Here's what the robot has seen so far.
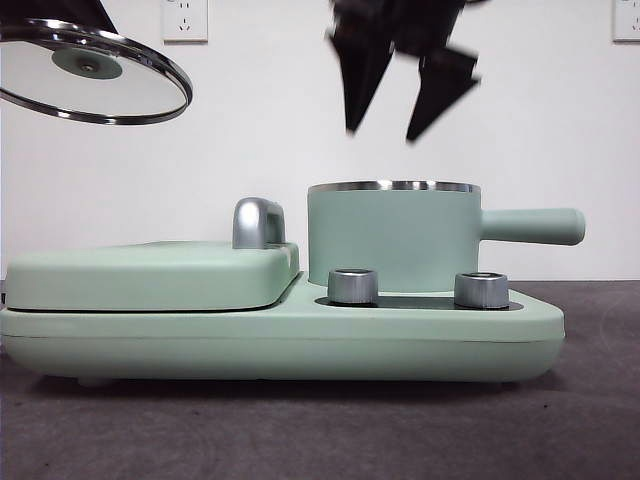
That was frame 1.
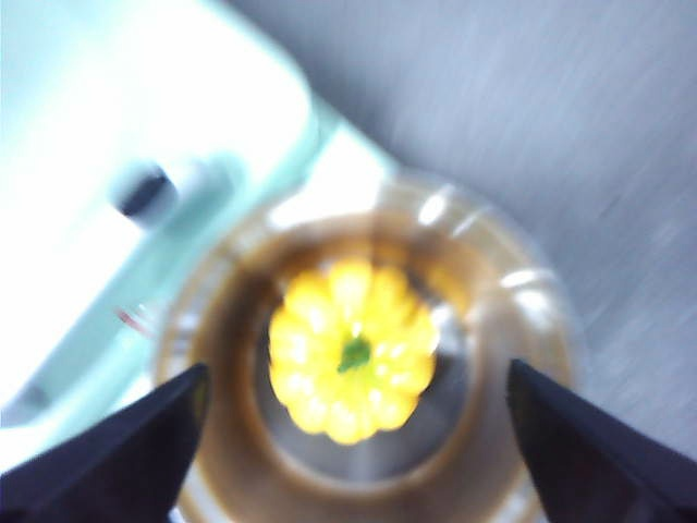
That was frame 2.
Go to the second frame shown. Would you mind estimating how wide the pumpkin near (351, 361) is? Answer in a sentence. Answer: I'd put it at 2.9 inches.
